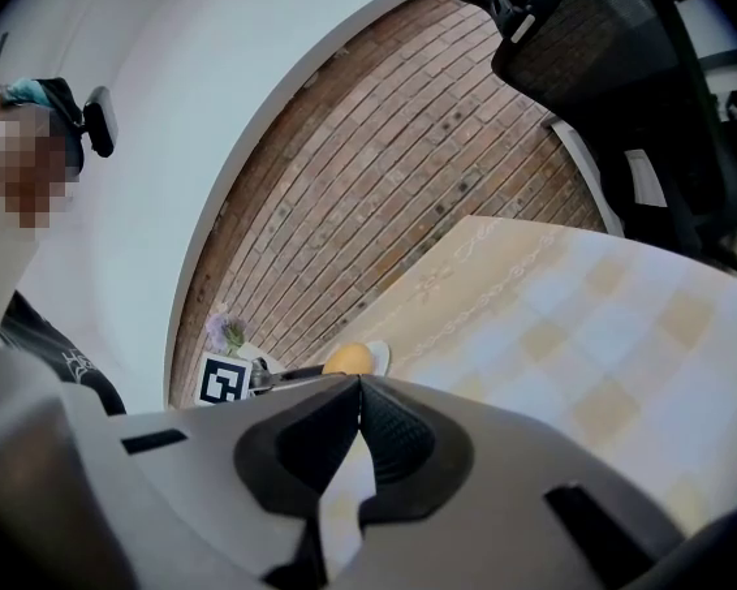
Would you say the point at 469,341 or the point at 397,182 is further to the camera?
the point at 397,182

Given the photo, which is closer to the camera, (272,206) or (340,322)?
(272,206)

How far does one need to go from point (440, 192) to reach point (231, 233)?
858 millimetres

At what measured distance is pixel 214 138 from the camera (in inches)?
17.55

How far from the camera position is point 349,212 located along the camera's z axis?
643 mm

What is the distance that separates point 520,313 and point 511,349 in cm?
4.0

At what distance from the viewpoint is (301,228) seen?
684mm

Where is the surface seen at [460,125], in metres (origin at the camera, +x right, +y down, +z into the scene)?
(0.310, -0.547, 0.483)

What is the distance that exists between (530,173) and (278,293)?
109.7 cm

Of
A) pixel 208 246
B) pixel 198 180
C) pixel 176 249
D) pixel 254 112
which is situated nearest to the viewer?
pixel 254 112

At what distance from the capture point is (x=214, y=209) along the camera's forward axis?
0.602 metres

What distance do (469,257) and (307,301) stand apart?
25.75 inches

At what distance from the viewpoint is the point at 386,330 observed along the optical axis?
39.2 centimetres

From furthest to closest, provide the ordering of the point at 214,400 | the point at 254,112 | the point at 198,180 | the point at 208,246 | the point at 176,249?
the point at 208,246 > the point at 176,249 > the point at 198,180 > the point at 254,112 > the point at 214,400

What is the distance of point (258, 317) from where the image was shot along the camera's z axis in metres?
0.879

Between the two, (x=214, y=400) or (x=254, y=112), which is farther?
(x=254, y=112)

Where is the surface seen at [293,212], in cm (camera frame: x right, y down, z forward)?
(-27.8, -30.4, 66.3)

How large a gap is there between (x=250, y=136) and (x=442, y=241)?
70.6 centimetres

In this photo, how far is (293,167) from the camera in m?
0.595

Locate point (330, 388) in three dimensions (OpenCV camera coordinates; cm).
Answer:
(-1.9, 4.7, 9.2)

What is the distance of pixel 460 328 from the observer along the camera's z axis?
0.746ft

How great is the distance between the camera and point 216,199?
0.580 metres

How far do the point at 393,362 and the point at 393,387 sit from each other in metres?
0.200
